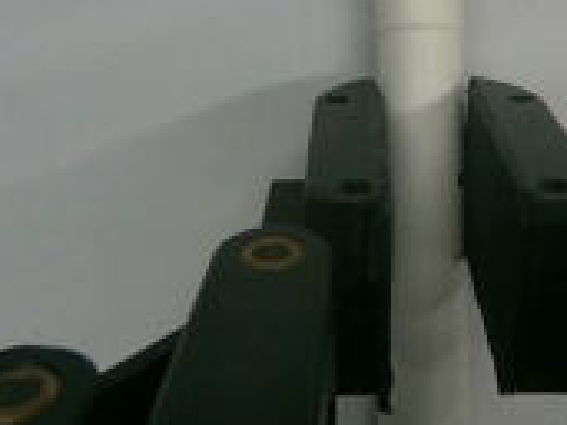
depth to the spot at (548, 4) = 10.8 centimetres.
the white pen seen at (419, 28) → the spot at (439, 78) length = 0.7 centimetres.
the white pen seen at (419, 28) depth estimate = 9.1 centimetres.
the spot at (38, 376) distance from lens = 6.5 centimetres.
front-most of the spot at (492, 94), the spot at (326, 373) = The spot at (326, 373).
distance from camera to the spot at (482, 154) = 8.6 centimetres.
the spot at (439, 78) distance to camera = 9.2 centimetres.
